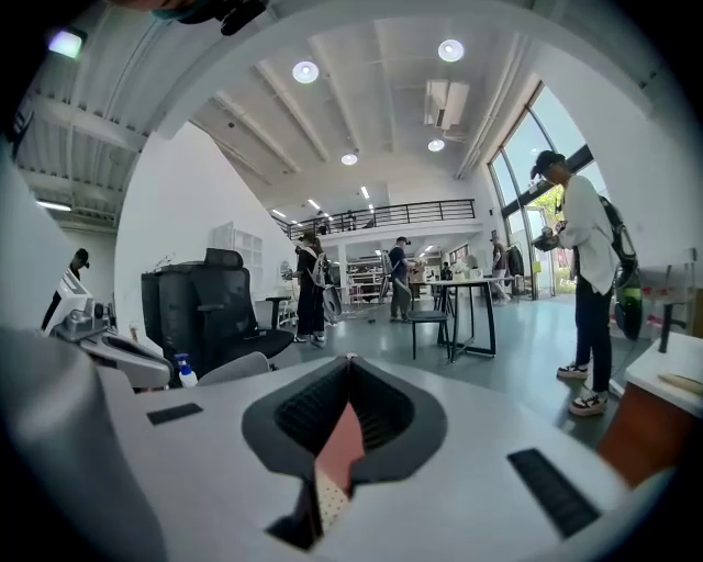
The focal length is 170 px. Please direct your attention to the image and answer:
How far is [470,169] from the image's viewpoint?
14.569ft

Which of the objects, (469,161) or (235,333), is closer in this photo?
(235,333)

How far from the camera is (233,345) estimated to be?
889 mm

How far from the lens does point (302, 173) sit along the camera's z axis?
6.23 metres

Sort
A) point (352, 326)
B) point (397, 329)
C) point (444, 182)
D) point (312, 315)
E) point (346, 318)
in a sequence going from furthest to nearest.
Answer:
point (444, 182)
point (346, 318)
point (352, 326)
point (397, 329)
point (312, 315)

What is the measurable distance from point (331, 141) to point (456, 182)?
4868 millimetres

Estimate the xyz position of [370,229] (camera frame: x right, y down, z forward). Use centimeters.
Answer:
(65.1, -176.9, 587.7)

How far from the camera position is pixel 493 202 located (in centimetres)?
373.1

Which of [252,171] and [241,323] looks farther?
[252,171]

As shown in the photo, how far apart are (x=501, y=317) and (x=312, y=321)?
3079mm

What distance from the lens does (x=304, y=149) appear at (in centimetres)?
535.7

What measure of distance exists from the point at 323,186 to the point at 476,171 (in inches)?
223.46

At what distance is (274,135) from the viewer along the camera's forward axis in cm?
447.8

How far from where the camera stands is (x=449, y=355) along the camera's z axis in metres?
1.39

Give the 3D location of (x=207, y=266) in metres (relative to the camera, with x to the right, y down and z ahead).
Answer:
(-1.118, -0.094, 1.027)

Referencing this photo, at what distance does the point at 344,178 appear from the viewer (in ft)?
19.70

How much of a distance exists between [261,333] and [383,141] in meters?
6.74

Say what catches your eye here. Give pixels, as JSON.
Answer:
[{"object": "pink towel", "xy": [338, 439]}]
